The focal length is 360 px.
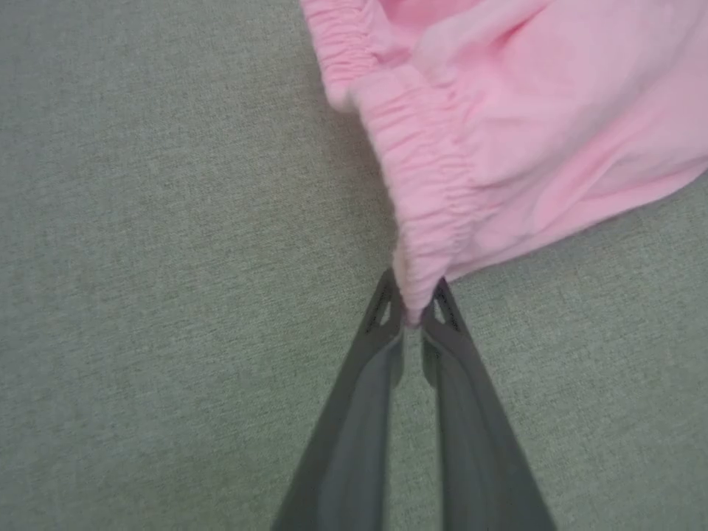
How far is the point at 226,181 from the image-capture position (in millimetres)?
167

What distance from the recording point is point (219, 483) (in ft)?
0.465

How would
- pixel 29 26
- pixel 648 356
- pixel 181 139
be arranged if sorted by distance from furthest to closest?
pixel 29 26 > pixel 181 139 > pixel 648 356

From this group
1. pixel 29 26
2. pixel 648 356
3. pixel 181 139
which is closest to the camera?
pixel 648 356

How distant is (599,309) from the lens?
0.481 feet

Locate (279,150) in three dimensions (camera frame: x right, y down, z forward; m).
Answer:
(-0.034, -0.053, 0.169)

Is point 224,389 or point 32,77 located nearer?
point 224,389

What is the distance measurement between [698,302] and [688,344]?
0.020 metres

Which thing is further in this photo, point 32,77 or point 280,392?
point 32,77

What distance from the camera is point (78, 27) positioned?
201 millimetres

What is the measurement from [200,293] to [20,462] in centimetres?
9.1

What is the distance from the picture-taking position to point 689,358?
143mm

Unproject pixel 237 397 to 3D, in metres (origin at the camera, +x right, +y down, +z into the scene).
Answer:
(-0.045, 0.051, 0.147)

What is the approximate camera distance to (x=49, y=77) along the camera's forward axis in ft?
0.627

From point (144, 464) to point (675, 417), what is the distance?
218 mm

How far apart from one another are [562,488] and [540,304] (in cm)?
7.5

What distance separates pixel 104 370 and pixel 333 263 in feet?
0.323

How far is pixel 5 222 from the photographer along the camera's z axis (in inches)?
6.68

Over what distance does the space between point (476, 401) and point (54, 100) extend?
234 millimetres

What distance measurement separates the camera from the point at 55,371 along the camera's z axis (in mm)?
153

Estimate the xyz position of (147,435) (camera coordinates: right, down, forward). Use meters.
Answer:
(-0.078, 0.064, 0.146)

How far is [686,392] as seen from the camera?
14.1cm

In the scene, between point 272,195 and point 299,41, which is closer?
point 272,195
